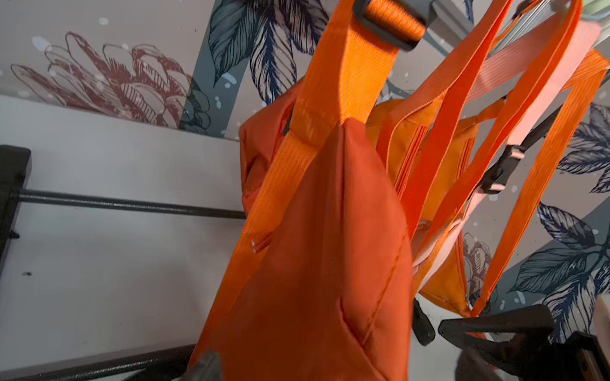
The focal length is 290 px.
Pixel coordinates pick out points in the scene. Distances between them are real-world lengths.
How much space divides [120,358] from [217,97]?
0.435 metres

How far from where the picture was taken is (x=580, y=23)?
0.895 ft

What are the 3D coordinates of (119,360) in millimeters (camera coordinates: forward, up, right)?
(296, -151, -174)

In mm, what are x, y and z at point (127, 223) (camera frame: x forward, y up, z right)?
(402, -40, -224)

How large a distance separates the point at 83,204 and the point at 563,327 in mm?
883

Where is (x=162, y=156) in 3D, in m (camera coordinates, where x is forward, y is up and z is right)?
(0.507, 0.051, -0.229)

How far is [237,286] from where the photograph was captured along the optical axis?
0.249 metres

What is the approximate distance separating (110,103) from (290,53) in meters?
0.323

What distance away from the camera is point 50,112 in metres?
0.458

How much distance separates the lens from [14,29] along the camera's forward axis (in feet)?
1.404

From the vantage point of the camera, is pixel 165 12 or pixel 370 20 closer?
pixel 370 20

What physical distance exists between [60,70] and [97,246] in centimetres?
27.8

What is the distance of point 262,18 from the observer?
1.713 feet

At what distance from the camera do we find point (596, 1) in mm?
255

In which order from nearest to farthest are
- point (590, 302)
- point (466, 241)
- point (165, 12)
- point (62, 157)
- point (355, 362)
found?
point (355, 362), point (62, 157), point (165, 12), point (590, 302), point (466, 241)

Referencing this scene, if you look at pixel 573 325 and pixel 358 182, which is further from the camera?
pixel 573 325

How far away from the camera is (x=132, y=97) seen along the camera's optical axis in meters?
0.538

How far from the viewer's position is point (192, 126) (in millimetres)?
614

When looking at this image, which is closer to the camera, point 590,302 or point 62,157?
point 62,157

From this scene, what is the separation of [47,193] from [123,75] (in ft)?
0.739

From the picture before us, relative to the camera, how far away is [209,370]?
0.291 ft

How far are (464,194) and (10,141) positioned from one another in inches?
21.27

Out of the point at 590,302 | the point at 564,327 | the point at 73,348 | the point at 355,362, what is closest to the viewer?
the point at 355,362
